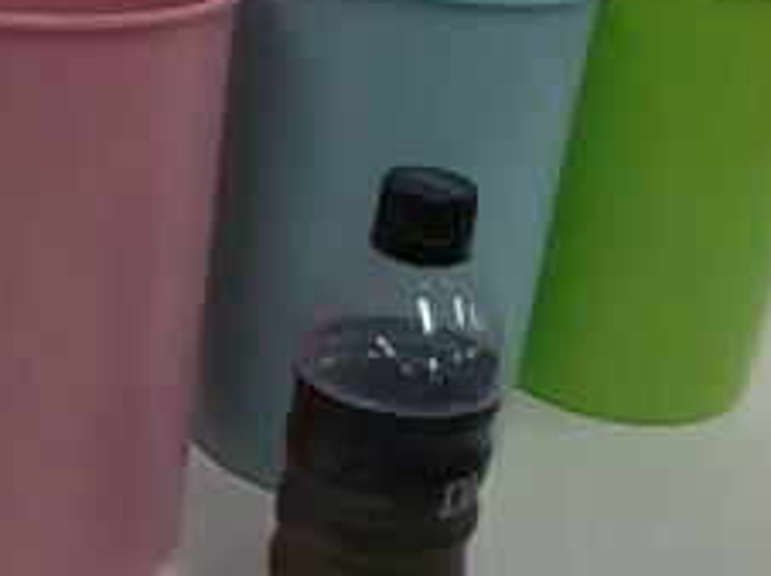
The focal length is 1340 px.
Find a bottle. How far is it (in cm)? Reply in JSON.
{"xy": [390, 420], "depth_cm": 40.5}
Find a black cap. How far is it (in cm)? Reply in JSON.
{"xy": [414, 216], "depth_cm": 39.9}
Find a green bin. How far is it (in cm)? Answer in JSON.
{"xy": [704, 103], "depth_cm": 60.0}
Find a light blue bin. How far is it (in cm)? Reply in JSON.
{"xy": [339, 49], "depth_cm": 48.6}
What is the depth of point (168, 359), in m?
0.471
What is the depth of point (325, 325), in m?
0.421
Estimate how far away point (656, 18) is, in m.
0.586
